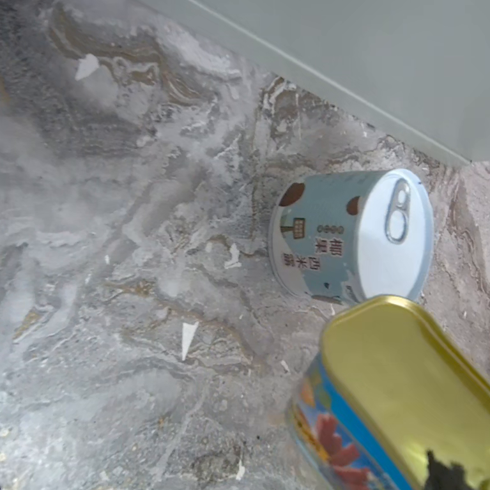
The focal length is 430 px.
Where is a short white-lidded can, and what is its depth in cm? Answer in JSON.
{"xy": [353, 220], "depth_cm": 21.3}
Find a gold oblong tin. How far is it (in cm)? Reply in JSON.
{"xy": [425, 401], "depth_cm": 14.7}
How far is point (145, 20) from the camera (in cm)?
20.0
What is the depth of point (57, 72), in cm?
17.9
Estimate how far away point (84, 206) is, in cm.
19.0
